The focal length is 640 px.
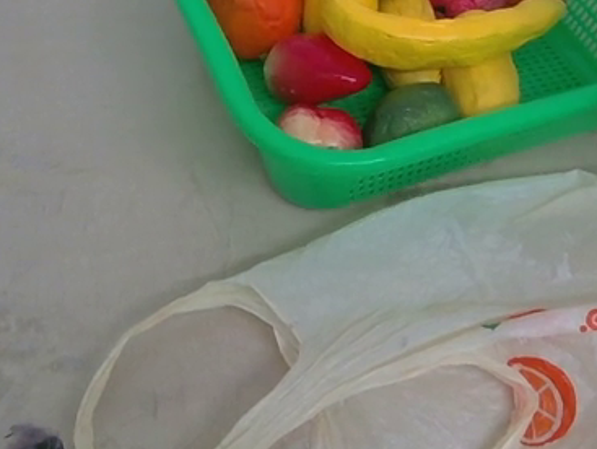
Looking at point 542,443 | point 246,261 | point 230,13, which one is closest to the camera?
point 542,443

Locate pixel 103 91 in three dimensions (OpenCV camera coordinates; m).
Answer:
(-0.137, -0.094, 0.471)

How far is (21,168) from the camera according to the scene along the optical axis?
42.9 cm

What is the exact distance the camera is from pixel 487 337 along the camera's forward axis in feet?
1.162

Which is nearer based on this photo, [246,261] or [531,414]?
[531,414]

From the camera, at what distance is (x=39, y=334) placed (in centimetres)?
36.9

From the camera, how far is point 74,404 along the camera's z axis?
1.147 ft

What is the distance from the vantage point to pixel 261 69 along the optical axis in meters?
0.490

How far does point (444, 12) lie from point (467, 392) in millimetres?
292

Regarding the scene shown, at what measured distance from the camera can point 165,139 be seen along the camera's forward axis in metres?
0.453

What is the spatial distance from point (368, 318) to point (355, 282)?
0.024m

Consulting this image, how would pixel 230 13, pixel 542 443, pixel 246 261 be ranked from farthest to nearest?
pixel 230 13 > pixel 246 261 > pixel 542 443

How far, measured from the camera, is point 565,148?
0.488 meters

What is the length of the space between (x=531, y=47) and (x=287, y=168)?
0.303 m

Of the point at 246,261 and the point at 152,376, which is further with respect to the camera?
the point at 246,261

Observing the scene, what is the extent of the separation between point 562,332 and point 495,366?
4.4 cm

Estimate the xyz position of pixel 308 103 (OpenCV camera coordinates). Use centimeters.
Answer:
(0.8, -8.3, 43.8)

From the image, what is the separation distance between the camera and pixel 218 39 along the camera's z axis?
0.376 m

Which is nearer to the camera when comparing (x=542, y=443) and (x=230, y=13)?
(x=542, y=443)

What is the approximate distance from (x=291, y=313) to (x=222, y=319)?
42mm

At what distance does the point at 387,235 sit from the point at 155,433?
17.6cm

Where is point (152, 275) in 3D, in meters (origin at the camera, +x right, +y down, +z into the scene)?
(-0.087, 0.031, 0.395)

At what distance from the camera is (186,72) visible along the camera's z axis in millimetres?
491
